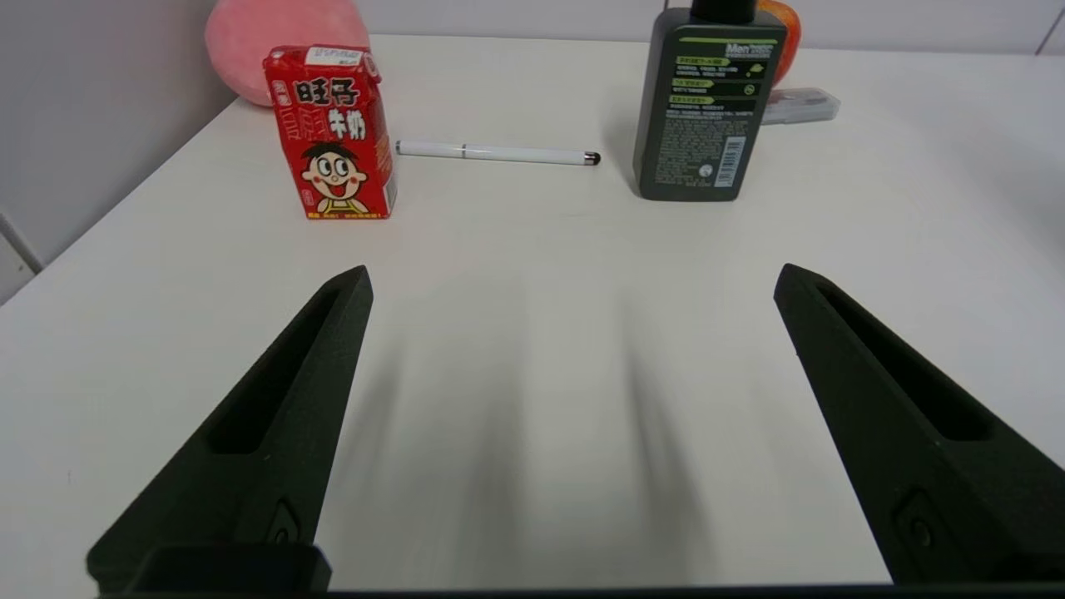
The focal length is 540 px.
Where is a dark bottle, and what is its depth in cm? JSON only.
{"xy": [715, 40], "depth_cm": 26.5}
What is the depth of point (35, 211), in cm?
27.5
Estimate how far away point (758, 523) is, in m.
0.18
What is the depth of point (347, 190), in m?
0.29
